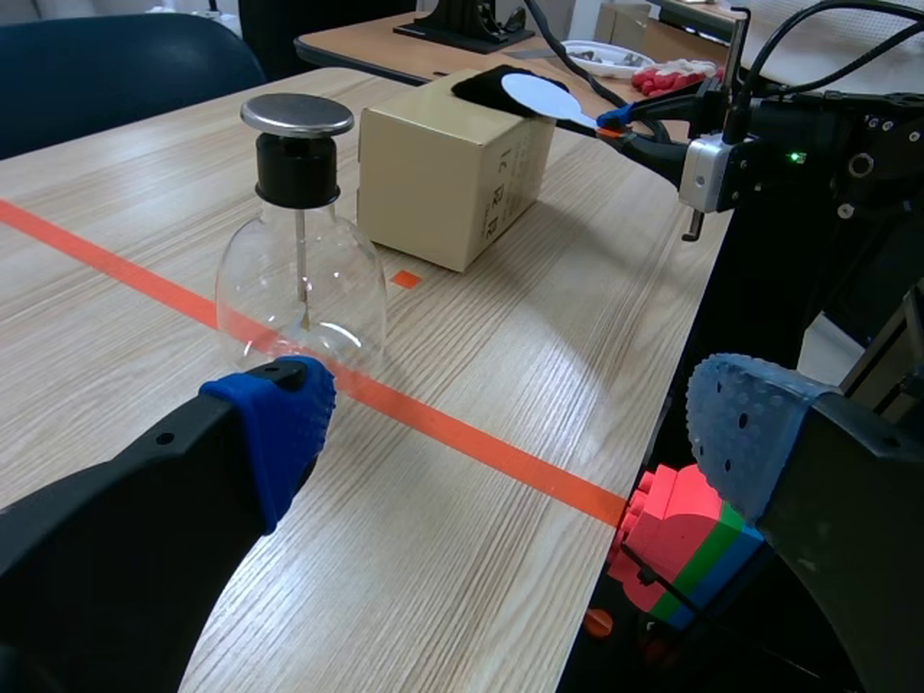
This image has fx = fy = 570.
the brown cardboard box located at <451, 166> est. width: 12.1 centimetres.
